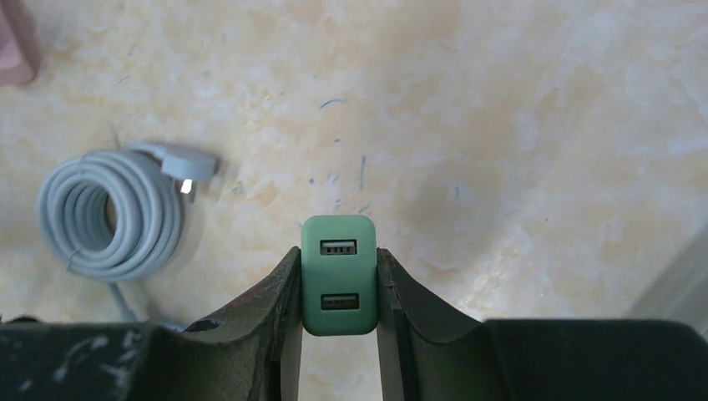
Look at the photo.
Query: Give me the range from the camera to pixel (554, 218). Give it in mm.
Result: approx. 227 millimeters
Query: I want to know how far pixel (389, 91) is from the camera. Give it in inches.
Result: approx. 9.8 inches
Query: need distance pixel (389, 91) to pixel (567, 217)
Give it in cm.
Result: approx. 14.1 centimeters
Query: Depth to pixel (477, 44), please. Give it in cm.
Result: approx. 23.2 centimeters
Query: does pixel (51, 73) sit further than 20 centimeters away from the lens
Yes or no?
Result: yes
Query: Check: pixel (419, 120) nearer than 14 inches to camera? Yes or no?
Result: yes
